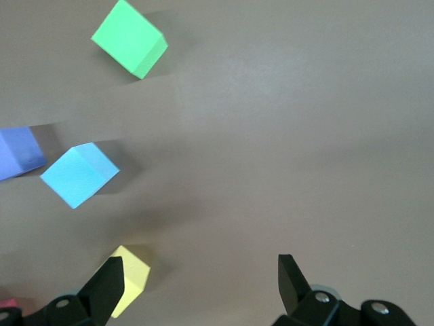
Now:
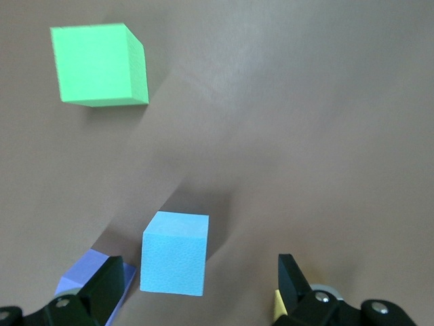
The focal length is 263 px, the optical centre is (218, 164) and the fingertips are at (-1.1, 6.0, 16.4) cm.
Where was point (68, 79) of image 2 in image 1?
[105, 30]
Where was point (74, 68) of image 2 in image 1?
[114, 28]
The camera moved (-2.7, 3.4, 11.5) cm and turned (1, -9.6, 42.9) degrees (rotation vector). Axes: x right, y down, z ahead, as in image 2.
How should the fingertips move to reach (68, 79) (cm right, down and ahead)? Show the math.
Match in image 1: (105, 30)
Lens distortion: small
Corrected for the turn = (105, 30) rotated by (-1, 9.6, -42.9) degrees = (98, 134)
Shift in y = 134 - 79 = 55 px
Pixels from centre = 134 - 164 = -30 px
Depth = (focal length · move down - pixels from centre · move ahead) / shift = (263 · 3.4 - (-30) · 11.5) / 55 = (894.2 - (-345)) / 55 = 1239.2 / 55 = 22.5 cm
Right of the camera ≈ -13.0 cm
Down from the camera ≈ -7.3 cm
From the fingertips = (right, down, depth) - fingertips = (-13.0, -7.3, 22.5) - (-1.1, 6.0, 16.4) = (-11.9, -13.3, 6.1) cm
Would the fingertips close on that exact spot? no
